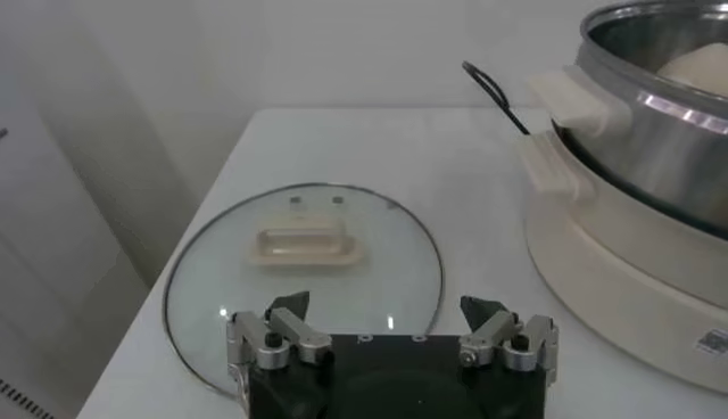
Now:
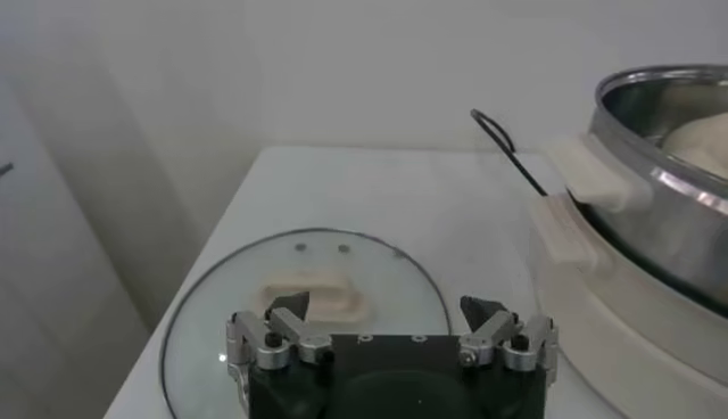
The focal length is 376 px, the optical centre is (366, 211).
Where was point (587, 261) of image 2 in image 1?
[570, 189]
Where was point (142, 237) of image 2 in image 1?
[141, 206]
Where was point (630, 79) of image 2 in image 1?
[617, 14]
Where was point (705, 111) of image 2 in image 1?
[695, 44]
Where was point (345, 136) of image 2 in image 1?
[337, 95]
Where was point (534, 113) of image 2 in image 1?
[527, 65]
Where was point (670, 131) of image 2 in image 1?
[659, 67]
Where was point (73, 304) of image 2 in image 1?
[77, 269]
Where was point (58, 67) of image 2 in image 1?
[43, 32]
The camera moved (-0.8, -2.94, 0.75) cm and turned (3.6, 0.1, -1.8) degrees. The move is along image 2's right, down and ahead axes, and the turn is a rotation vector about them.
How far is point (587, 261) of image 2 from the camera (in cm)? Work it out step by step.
Same point in image 1: (570, 189)
Lens distortion: small
Corrected for the turn = (570, 189) rotated by (-3.6, -0.1, 1.8) degrees = (569, 219)
Parallax in y = 219 - 261 = -42 px
Pixels from centre = 219 - 211 = 8 px
Depth = (focal length * move down - pixels from centre * move ahead) / parallax = (376 * (-2.94) - 8 * 0.75) / (-42) = (-1105.44 - 6) / (-42) = -1111.44 / (-42) = 26.5 cm
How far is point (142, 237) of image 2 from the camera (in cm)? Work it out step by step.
Same point in image 1: (141, 206)
Lens distortion: small
Corrected for the turn = (141, 206) rotated by (-3.6, -0.1, 1.8) degrees = (140, 223)
Parallax in y = 223 - 237 = -14 px
Pixels from centre = 223 - 211 = 12 px
Depth = (focal length * move down - pixels from centre * move ahead) / parallax = (376 * (-2.94) - 12 * 0.75) / (-14) = (-1105.44 - 9) / (-14) = -1114.44 / (-14) = 79.6 cm
